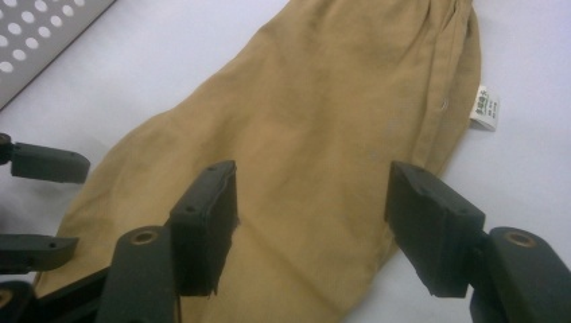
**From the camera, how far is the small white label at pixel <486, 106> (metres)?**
approximately 0.185 m

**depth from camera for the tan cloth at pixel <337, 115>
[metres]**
approximately 0.189 m

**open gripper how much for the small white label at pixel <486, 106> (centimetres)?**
approximately 1.5 cm

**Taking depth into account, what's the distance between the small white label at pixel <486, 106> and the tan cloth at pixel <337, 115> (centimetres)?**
approximately 9.5 cm

